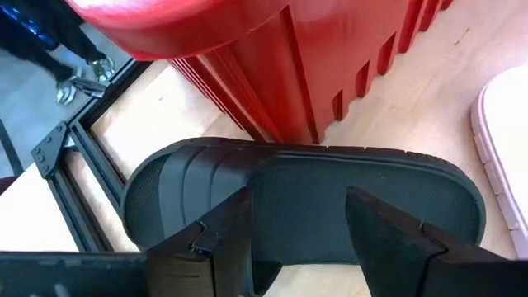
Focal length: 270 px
Q1. pointing line of jaws within 2 cm of the bin at (281, 57)
(a) Yes
(b) No
A1. (b) No

Q2. Is the pink slide at (499, 115) right of the gripper or left of it?
(a) left
(b) right
A2. (b) right

Q3. How far forward along the gripper's pointing direction does the bin at (281, 57) sit relative to the gripper's fingertips?
(a) 36.5 cm
(b) 3.7 cm
(c) 16.9 cm
(d) 7.9 cm
A3. (b) 3.7 cm

Q4. Would the gripper have to move left or right to meet the black slide at (298, 178)?
(a) left
(b) right
A4. (b) right

Q5. Along the gripper's pointing direction, would the pink slide at (499, 115) lie beyond a 20 cm advance?
(a) Yes
(b) No
A5. (b) No

Q6. To point directly at the pink slide at (499, 115), which way does the arm need to shift in the wrist camera view, upward or downward?
(a) down
(b) up
A6. (b) up

